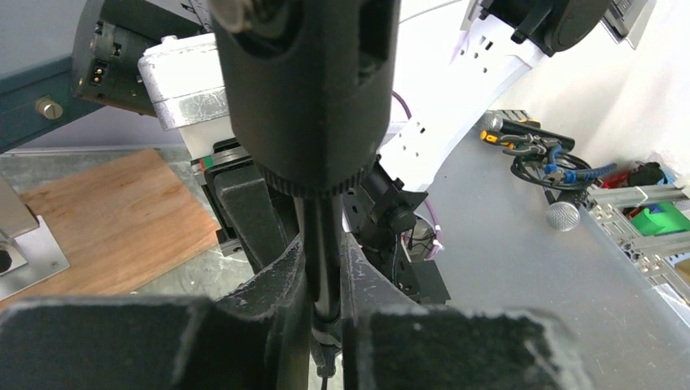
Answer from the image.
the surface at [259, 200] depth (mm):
161
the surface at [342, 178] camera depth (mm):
75
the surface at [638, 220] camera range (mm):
704
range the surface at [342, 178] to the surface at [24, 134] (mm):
227
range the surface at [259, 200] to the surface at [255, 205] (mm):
3
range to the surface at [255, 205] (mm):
161
